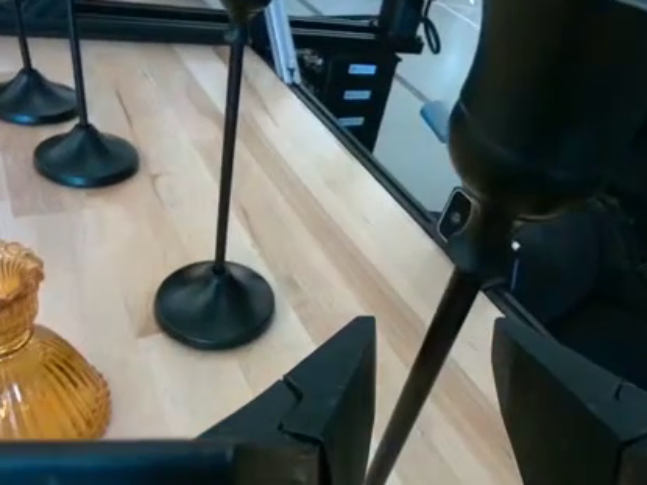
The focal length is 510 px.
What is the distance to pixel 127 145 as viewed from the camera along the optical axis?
1.364ft

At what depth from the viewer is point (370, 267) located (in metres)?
0.367

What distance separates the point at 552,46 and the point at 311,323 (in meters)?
0.269

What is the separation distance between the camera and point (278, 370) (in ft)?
0.937

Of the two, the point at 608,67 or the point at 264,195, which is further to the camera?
the point at 264,195

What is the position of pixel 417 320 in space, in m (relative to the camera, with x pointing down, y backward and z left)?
(0.052, -0.332, -0.063)

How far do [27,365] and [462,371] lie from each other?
0.733ft

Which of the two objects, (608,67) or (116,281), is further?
(116,281)

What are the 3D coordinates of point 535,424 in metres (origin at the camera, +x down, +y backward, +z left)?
(0.030, -0.079, -0.035)

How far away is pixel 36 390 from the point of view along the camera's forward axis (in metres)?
0.217

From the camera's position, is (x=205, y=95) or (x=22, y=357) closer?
(x=22, y=357)

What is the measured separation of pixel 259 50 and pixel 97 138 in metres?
0.318

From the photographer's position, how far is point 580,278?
0.603 m

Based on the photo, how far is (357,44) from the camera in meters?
0.723

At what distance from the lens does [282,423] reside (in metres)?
0.063

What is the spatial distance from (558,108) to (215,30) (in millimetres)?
641

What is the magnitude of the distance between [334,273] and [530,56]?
11.66 inches

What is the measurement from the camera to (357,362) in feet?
0.265

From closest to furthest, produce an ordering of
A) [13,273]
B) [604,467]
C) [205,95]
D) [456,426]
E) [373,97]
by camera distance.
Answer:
[604,467] < [13,273] < [456,426] < [205,95] < [373,97]

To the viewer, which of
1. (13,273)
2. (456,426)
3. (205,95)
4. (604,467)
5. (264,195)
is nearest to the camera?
(604,467)

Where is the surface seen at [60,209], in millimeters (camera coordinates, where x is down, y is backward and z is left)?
(-22, -359, 172)

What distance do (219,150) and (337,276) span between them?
0.175 metres

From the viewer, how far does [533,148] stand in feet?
0.223
